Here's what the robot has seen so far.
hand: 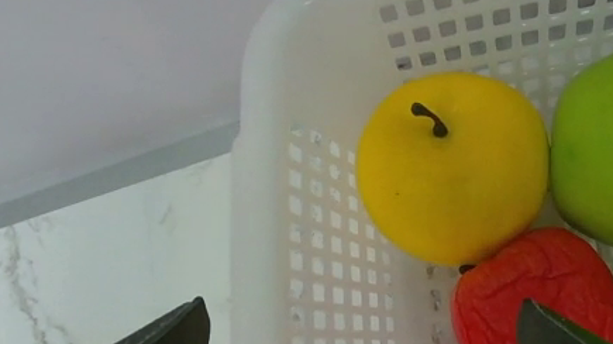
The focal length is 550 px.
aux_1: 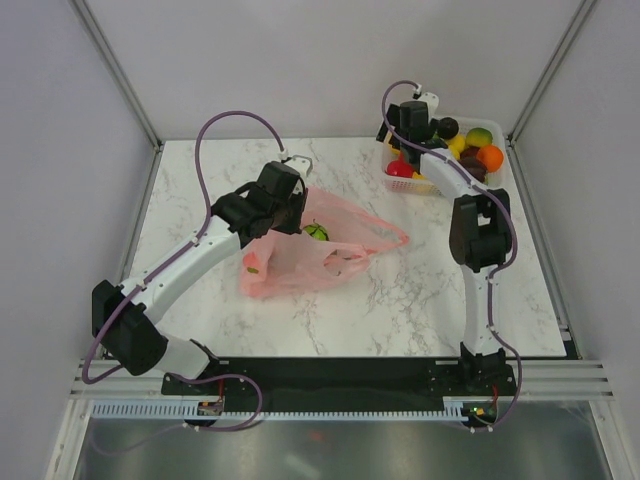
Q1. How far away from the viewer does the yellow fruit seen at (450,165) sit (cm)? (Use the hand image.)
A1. 20.3 cm

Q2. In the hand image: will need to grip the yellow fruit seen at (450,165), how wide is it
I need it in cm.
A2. 7.4 cm

